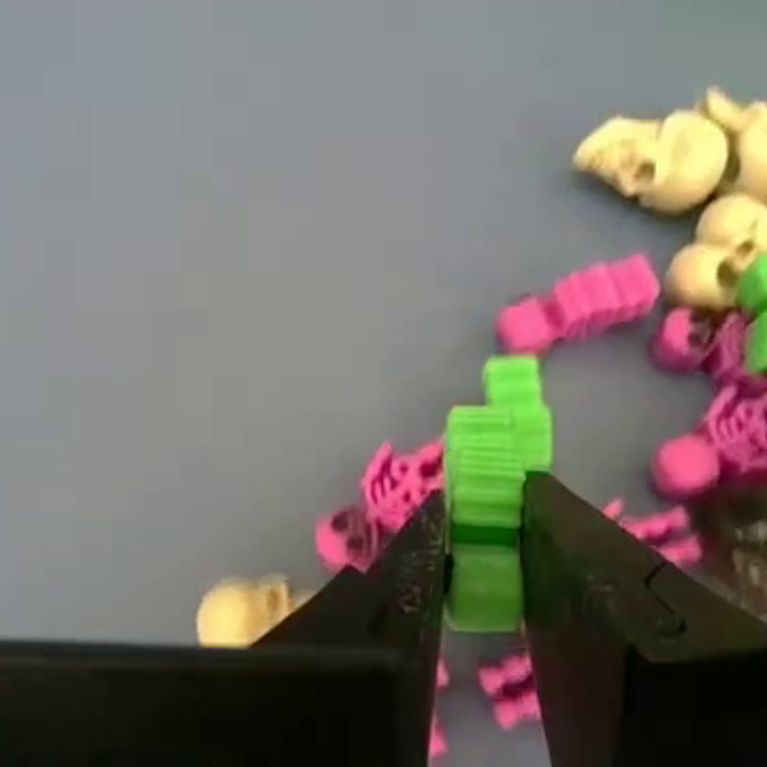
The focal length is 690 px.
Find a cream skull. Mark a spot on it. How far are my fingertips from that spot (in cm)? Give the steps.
Where the fingertips would meet: pixel (453, 511), depth ≈ 11.0 cm
Cream skull: pixel (661, 158), depth ≈ 15.9 cm
Forward = object depth − fingertip depth = 15.9 − 11.0 = 4.9 cm
Right of the fingertips ≈ 5.3 cm
Down from the fingertips ≈ -7.3 cm
Straight-line distance = √(forward² + right² + down²) = √(4.9² + 5.3² + (-7.3)²) = 10.3 cm
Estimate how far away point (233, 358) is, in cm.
15.4
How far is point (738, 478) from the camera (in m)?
0.14
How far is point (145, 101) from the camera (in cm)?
18.5
